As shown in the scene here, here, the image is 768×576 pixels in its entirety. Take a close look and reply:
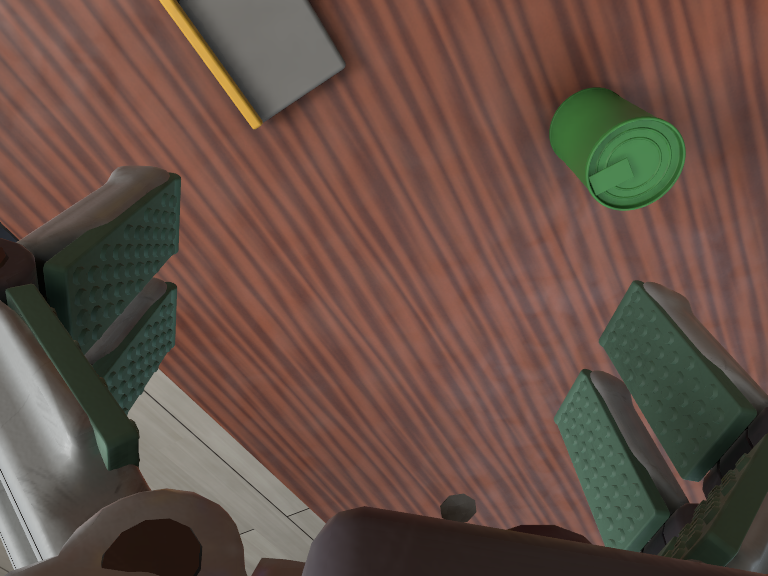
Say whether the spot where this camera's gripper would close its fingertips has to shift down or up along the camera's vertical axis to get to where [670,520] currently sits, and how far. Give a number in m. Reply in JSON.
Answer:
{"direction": "down", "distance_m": 0.043}

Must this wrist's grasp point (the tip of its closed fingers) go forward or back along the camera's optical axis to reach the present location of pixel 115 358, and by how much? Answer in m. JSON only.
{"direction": "back", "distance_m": 0.030}

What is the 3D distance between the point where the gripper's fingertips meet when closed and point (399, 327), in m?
0.35

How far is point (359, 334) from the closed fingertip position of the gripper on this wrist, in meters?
0.36

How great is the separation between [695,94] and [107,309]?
1.362 feet

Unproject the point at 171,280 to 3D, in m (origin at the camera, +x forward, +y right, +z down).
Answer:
(0.463, -0.193, -0.007)

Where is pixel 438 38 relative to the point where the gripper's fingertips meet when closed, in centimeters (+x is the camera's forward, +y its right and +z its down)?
(21.7, 3.5, -17.9)

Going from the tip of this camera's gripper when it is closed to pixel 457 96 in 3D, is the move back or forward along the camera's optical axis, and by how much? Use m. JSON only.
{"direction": "forward", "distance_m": 0.237}

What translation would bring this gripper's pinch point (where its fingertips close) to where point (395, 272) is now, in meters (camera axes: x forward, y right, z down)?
(0.317, 0.008, -0.020)

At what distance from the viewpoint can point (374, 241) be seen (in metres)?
0.44

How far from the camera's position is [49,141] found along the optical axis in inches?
15.65

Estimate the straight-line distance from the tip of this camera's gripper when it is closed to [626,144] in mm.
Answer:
238

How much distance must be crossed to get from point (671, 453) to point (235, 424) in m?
0.52

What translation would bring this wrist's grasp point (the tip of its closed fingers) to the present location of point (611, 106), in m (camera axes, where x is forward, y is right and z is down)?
(0.187, 0.142, -0.122)

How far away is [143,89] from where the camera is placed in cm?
37.5

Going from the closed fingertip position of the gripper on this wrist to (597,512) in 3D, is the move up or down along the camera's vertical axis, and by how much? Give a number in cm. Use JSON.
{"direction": "down", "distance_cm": 4.8}

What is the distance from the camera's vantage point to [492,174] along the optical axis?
0.40 metres

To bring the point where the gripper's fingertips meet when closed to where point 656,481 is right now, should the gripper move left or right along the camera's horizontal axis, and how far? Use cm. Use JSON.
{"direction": "right", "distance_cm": 5.8}

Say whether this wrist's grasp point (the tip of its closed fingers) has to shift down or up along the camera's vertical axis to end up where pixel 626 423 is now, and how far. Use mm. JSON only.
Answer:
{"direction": "down", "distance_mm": 27}

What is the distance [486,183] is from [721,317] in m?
0.26
